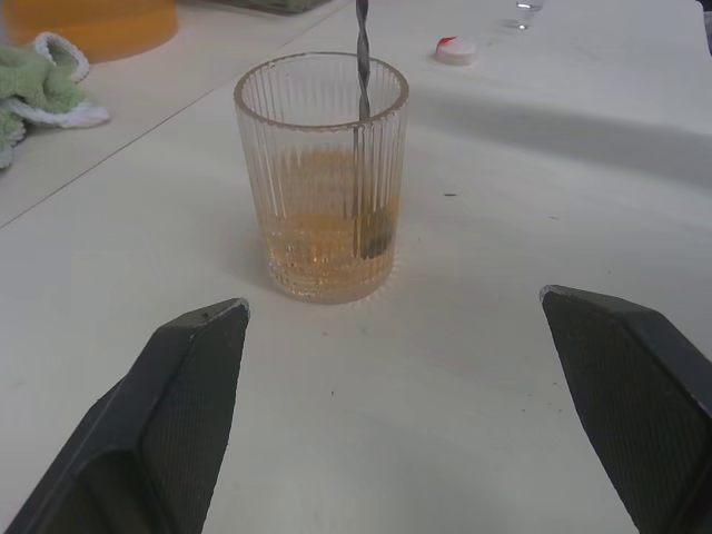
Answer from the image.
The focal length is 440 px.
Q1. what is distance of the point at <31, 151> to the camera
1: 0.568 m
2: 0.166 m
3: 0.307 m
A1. 3

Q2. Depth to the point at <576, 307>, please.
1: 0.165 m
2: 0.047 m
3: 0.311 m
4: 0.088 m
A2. 4

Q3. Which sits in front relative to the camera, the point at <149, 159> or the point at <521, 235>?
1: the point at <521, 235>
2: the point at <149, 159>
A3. 1

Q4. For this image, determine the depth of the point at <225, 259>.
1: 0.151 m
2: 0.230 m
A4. 2

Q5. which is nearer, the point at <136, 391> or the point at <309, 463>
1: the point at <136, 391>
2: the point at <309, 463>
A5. 1

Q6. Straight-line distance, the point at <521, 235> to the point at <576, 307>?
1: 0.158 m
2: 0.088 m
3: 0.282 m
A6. 1

